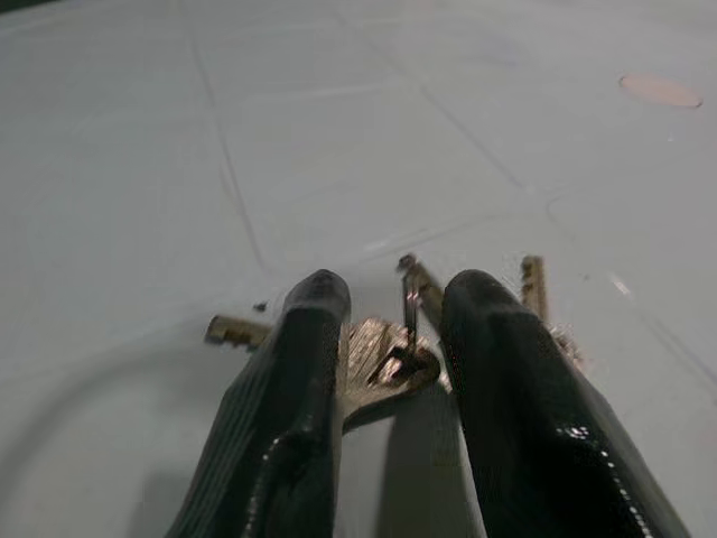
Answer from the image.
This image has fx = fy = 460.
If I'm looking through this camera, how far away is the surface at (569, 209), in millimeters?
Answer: Roughly 171 mm from the viewpoint.
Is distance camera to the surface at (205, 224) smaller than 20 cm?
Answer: yes
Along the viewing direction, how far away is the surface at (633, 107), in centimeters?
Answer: Approximately 25.5 cm.
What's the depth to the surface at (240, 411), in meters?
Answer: Looks like 0.066 m.
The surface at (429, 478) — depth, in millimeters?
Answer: Estimated at 93 mm.
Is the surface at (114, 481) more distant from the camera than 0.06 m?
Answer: yes
